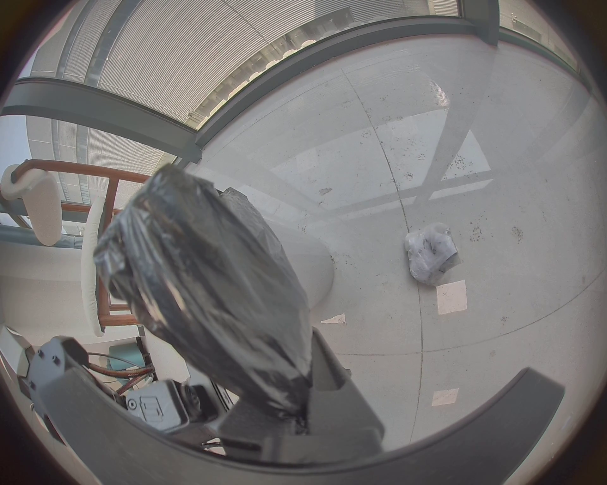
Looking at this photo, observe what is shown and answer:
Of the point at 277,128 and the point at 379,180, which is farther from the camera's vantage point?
the point at 277,128

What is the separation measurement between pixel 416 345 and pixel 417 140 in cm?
45.0

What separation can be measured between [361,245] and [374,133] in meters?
0.279

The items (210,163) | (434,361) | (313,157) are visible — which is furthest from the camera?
(210,163)

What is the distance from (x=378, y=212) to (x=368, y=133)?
0.207 m

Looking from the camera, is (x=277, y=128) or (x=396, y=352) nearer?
(x=396, y=352)

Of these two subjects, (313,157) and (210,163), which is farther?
(210,163)

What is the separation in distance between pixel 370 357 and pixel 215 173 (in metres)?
0.836

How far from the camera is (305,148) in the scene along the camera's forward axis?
42.4cm

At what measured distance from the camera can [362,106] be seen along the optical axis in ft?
1.135

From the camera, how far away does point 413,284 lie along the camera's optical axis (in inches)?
11.30

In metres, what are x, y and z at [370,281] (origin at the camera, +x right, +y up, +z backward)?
(0.143, -0.082, -0.328)

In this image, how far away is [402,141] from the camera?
0.306 m

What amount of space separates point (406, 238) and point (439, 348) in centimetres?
24.5

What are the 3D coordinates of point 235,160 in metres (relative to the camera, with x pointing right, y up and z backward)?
(-0.262, 0.320, -0.566)

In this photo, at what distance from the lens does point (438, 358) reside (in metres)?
0.238

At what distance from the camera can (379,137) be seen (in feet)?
1.090

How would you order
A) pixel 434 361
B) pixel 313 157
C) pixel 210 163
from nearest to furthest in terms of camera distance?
pixel 434 361
pixel 313 157
pixel 210 163

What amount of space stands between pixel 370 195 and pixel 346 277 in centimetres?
19.0

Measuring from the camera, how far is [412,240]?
27.1 cm

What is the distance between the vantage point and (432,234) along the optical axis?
0.226 metres

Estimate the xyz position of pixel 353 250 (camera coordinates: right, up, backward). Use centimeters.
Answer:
(11.1, -1.6, -35.0)

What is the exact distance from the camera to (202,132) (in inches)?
26.10
